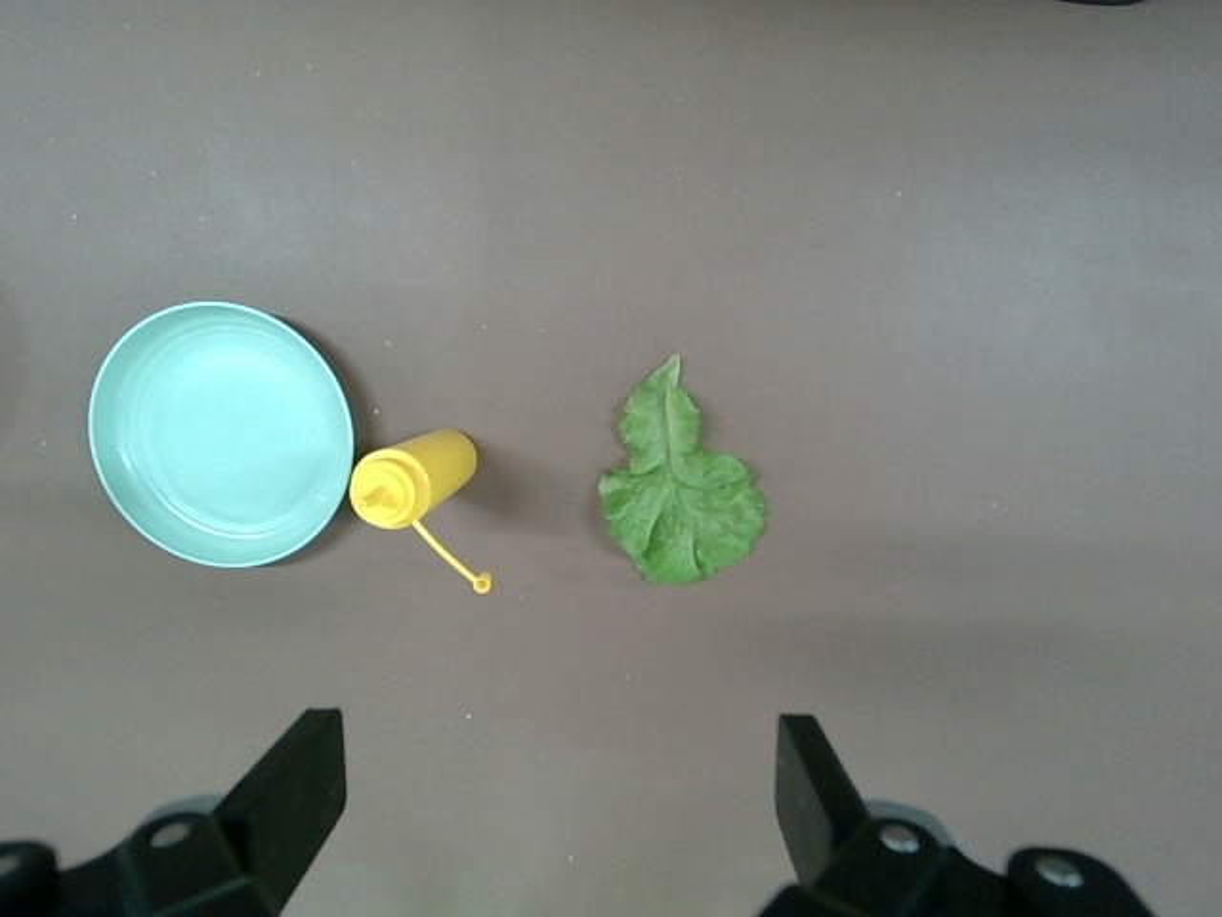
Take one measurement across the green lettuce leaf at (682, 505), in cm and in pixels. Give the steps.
Real size ≈ 14.1 cm
Opposite edges: (624, 414), (723, 568)
Size in pixels = √((723 − 624)² + (568 − 414)²) = 183 px
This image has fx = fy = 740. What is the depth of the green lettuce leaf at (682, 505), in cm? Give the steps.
Depth = focal length × real size ÷ size in pixels = 740 × 14.1 ÷ 183 = 57.0 cm
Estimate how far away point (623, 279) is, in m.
0.545
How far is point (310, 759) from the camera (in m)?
0.134
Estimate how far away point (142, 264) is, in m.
0.551
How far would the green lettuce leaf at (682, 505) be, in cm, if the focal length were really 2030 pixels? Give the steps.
Depth = focal length × real size ÷ size in pixels = 2030 × 14.1 ÷ 183 = 156.4 cm
